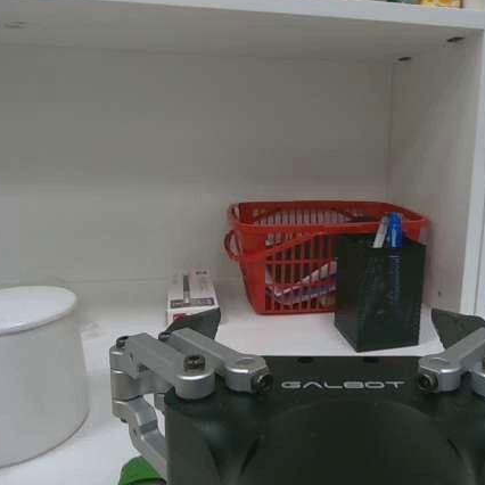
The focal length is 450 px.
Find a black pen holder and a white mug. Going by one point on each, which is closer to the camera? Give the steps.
Black pen holder: at (379, 293), depth ≈ 45.0 cm
White mug: at (10, 371), depth ≈ 27.9 cm
Comparison: 27.9 < 45.0
Closer: white mug
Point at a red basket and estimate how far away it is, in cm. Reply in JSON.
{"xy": [298, 252], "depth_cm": 51.7}
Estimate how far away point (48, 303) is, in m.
0.316
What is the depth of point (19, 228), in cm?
61.3
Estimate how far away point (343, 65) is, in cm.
66.5
